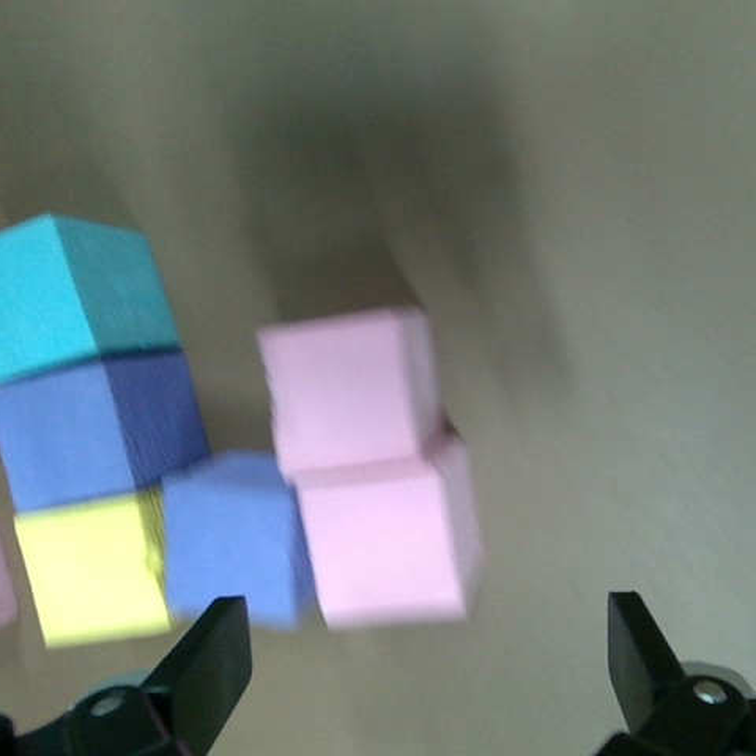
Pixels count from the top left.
Query: Gripper needs to go left or right to reach the yellow cube? Use a full sentence.
Result: Horizontally, the yellow cube is offset from the gripper to the left.
Query: What is the vertical displacement of the pink block at (352, 378) from the gripper axis in the gripper's own frame? Use a full sentence.
Result: Looking through the wrist camera, the vertical separation between the gripper's forward line and the pink block at (352, 378) is 5.1 centimeters up.
Query: Along the approach vector, what's the offset from the TCP to the pink block at (352, 378)? Use a full sentence.
Result: Projected onto the approach axis, the distance from the fingertips to the pink block at (352, 378) comes to 8.4 centimeters.
Query: Is the target, the pink block at (352, 378), left or right of where the fingers are? Use a full sentence.
Result: From the hand's current position, the pink block at (352, 378) is to the left.
Query: Along the approach direction, how far must the gripper still advance to reach the yellow cube? Use a full sentence.
Result: To be level with the yellow cube, the gripper must still advance 10.3 centimeters.
